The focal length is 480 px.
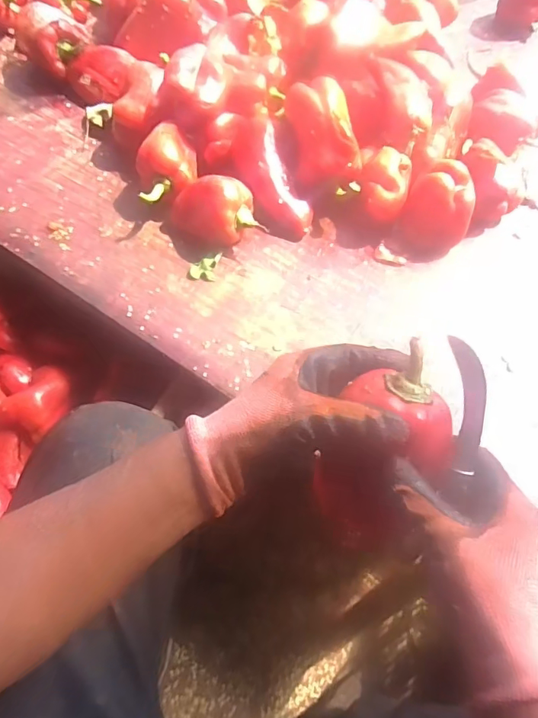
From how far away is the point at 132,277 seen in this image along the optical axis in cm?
57.5

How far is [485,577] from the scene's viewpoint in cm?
27.6

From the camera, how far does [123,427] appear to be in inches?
14.37

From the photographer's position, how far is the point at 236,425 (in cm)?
30.7

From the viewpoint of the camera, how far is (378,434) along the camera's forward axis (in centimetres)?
29.6

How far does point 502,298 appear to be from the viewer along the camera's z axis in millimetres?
606

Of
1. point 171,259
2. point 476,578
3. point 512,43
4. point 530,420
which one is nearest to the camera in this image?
point 476,578

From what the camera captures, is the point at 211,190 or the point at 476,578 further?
the point at 211,190

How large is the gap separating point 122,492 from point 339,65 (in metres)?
0.620

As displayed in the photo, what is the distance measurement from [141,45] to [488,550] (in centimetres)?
78.7

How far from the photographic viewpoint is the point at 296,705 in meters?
0.677

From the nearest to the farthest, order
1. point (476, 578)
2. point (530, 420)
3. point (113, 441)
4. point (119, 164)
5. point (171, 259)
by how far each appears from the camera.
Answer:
point (476, 578) < point (113, 441) < point (530, 420) < point (171, 259) < point (119, 164)

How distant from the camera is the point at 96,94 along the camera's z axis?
0.688 m

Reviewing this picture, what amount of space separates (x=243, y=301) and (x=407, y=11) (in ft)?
2.115

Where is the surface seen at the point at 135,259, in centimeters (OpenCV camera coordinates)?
(-16.3, -12.1, 58.9)

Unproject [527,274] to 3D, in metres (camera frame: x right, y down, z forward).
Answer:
(0.336, -0.110, 0.628)

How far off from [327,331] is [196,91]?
33.1 centimetres

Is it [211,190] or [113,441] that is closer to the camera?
[113,441]

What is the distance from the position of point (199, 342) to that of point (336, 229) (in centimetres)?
24.5

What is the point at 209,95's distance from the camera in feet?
1.924

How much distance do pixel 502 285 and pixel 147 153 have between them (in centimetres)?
46.9

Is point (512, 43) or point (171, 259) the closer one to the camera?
point (171, 259)

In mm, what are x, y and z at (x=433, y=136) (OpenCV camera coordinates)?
(213, -287, 625)
